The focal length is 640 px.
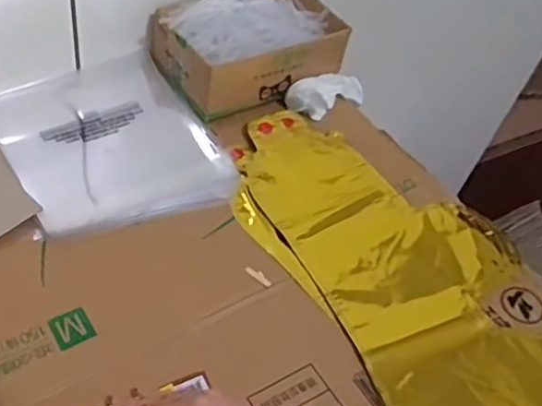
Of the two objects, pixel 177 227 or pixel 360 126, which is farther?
pixel 360 126

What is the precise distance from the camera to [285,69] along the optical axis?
753mm

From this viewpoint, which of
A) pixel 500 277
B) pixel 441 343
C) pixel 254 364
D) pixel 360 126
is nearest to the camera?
pixel 254 364

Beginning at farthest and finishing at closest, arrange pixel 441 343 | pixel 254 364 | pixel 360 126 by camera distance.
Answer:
pixel 360 126
pixel 441 343
pixel 254 364

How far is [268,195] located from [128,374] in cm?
24.3

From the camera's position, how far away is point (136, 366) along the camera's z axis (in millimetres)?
521

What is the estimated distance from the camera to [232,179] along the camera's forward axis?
0.670m

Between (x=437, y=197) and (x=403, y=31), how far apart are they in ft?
3.188

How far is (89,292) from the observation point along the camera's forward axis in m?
0.553

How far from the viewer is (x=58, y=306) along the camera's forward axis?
0.540m

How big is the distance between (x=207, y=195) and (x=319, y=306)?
6.45 inches

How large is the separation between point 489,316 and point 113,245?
1.150ft

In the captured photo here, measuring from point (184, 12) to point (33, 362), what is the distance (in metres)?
0.421

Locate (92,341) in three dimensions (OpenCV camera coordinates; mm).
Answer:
(-151, 119, 527)

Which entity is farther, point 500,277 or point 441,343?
point 500,277

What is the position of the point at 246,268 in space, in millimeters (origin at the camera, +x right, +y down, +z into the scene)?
(-23, 62, 604)

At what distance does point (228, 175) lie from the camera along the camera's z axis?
66.9 centimetres

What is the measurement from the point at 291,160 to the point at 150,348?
267 mm

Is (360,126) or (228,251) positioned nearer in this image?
(228,251)

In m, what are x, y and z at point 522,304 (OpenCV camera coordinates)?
(0.229, 0.096, 0.647)

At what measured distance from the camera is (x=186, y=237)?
2.016ft

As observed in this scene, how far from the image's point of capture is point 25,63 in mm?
696

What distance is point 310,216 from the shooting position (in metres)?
0.660
